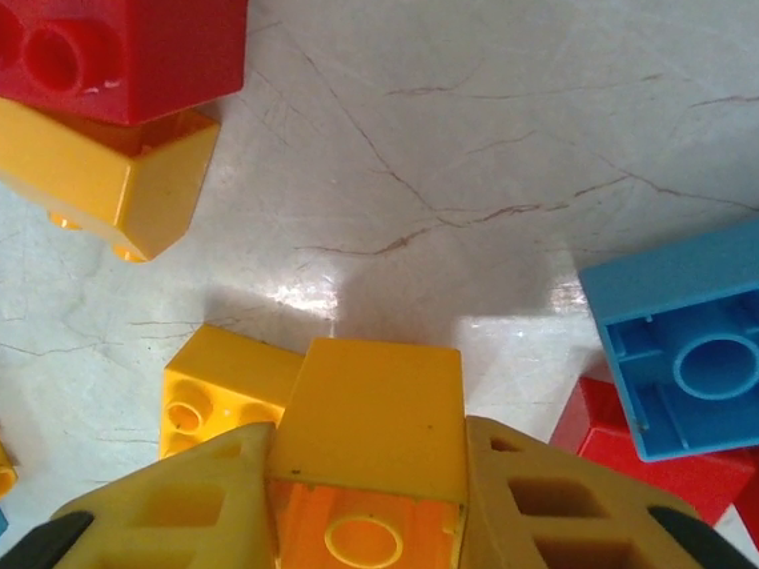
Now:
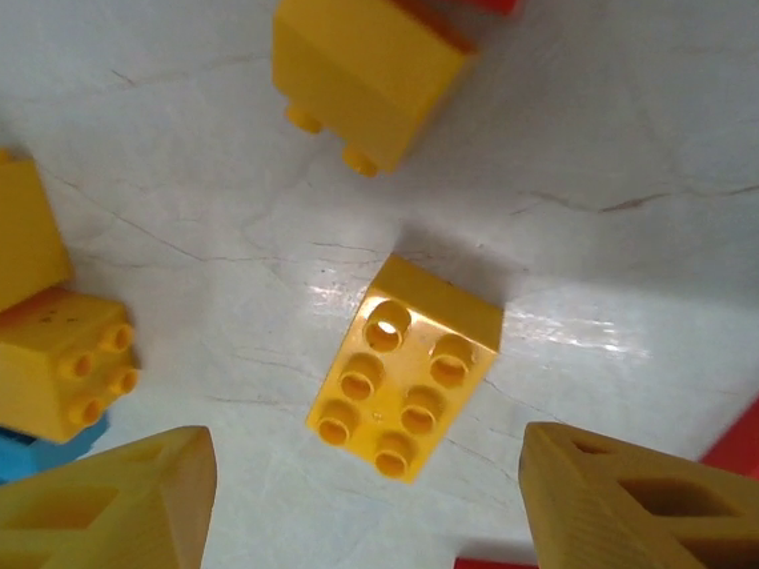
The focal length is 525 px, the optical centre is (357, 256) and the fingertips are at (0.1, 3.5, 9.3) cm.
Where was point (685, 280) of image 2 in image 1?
[470, 306]
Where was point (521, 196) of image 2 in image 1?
[299, 252]
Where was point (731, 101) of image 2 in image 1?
[456, 135]
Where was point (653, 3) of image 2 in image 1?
[355, 53]
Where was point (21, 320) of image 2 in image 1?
out of view
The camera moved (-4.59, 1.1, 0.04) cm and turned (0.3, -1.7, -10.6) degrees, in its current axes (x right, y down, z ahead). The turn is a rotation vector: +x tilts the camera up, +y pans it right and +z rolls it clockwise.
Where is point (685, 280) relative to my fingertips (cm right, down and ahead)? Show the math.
Same point in image 1: (470, 306)
Lens distortion: small
Corrected for the turn = (470, 306) rotated by (-0.3, 1.7, 10.6) degrees = (475, 331)
Shift in x = 475 - 685 = -210 px
Pixels from centre = 475 - 357 = 118 px
Depth = (focal length * move right - pixels from centre * move ahead) / shift = (525 * (-4.59) - 118 * 0.04) / (-210) = (-2409.75 - 4.72) / (-210) = -2414.47 / (-210) = 11.5 cm
Right of the camera = (x - centre x) * depth / focal length = (685 - 357) * 11.5 / 525 = 7.2 cm
Down from the camera = (y - centre y) * depth / focal length = (280 - 256) * 11.5 / 525 = 0.5 cm
From the fingertips = (right, down, depth) - fingertips = (7.2, 0.5, 11.5) - (0.1, 3.5, 9.3) = (7.1, -3.0, 2.2) cm
Between the fingers? no
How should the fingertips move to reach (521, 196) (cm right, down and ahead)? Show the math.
Same point in image 1: (299, 252)
Lens distortion: small
Corrected for the turn = (299, 252) rotated by (-0.3, 1.7, 10.6) degrees = (316, 246)
Shift in x = 316 - 521 = -205 px
Pixels from centre = 316 - 357 = -41 px
Depth = (focal length * move right - pixels from centre * move ahead) / shift = (525 * (-4.59) - (-41) * 0.04) / (-205) = (-2409.75 - (-1.64)) / (-205) = -2408.11 / (-205) = 11.7 cm
Right of the camera = (x - centre x) * depth / focal length = (521 - 357) * 11.7 / 525 = 3.7 cm
Down from the camera = (y - centre y) * depth / focal length = (196 - 256) * 11.7 / 525 = -1.3 cm
From the fingertips = (right, down, depth) - fingertips = (3.7, -1.3, 11.7) - (0.1, 3.5, 9.3) = (3.6, -4.8, 2.4) cm
Between the fingers? no
